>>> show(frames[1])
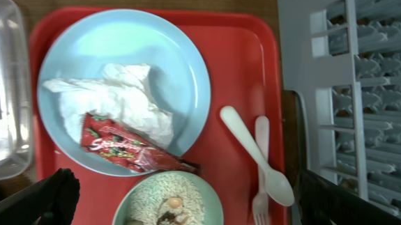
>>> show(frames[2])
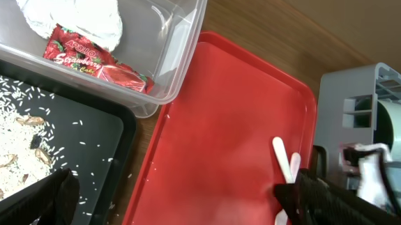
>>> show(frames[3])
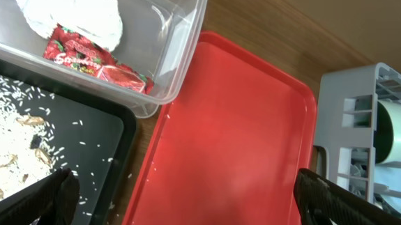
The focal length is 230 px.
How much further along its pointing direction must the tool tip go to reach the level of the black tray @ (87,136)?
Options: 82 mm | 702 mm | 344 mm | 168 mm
168 mm
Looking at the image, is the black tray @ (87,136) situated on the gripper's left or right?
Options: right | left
left
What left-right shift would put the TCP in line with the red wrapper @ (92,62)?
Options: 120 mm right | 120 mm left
120 mm left
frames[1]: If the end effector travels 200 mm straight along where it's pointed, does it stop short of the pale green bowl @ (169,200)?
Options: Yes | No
No
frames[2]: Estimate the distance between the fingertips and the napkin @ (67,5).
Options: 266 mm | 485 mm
266 mm
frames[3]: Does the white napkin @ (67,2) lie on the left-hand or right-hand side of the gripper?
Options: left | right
left
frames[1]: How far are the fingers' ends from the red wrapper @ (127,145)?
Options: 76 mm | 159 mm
159 mm
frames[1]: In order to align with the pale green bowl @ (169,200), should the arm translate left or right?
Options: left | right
left
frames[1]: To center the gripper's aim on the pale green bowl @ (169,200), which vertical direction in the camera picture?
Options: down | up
down
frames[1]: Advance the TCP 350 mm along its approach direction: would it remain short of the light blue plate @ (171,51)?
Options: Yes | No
No
